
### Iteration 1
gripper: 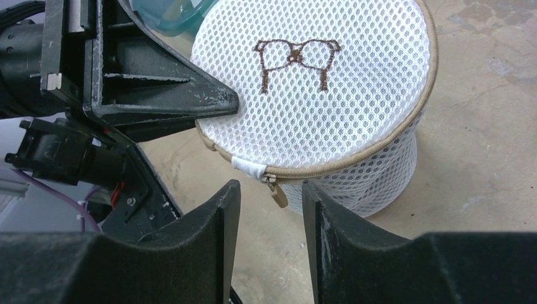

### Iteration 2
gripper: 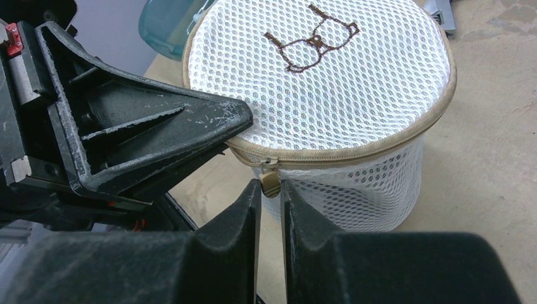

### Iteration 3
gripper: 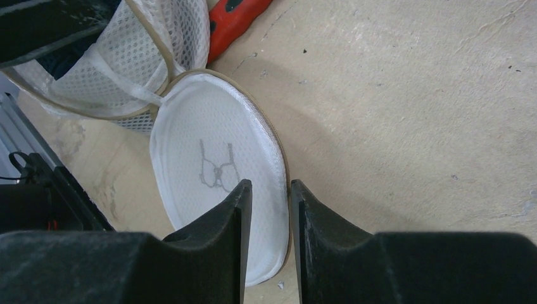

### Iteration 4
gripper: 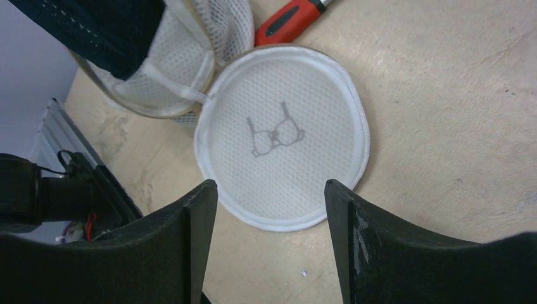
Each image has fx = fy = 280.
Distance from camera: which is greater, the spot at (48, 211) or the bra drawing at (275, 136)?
spot at (48, 211)
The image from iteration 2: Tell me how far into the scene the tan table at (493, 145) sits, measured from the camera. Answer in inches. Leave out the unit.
9.9
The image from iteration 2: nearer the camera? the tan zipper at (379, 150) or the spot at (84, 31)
tan zipper at (379, 150)
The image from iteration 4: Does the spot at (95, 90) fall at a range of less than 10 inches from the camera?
No
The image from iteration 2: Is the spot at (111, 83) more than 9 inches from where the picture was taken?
No
